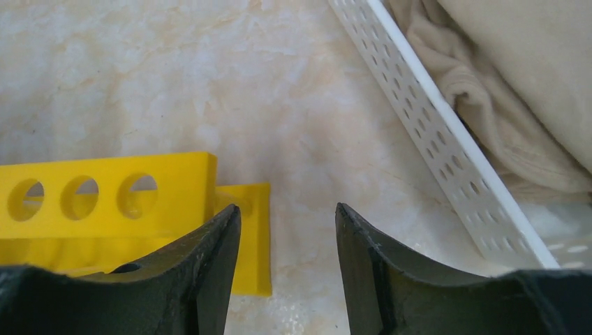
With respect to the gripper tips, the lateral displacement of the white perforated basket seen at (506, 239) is 4 in right.
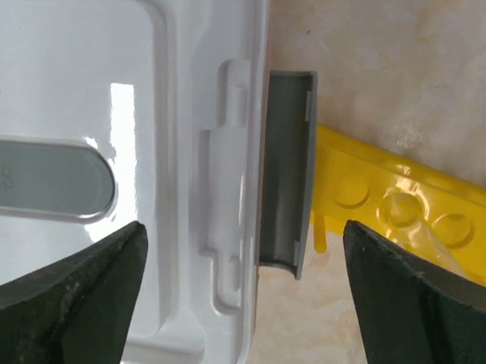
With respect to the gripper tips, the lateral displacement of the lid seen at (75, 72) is 3 in left.
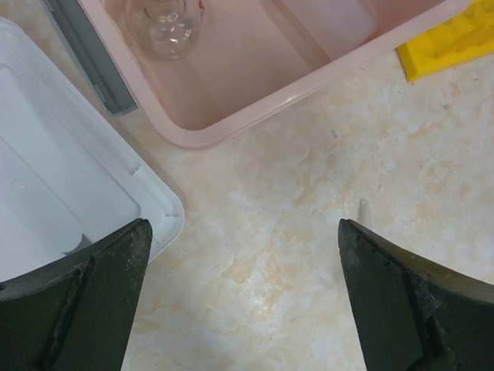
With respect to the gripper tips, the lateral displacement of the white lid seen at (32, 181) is 8 in left.
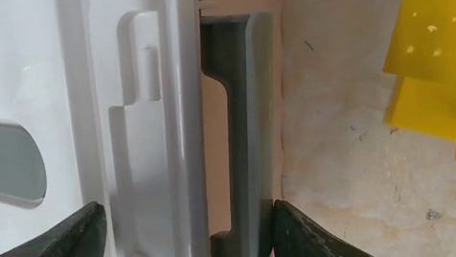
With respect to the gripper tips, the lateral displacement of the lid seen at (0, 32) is 3 in left.
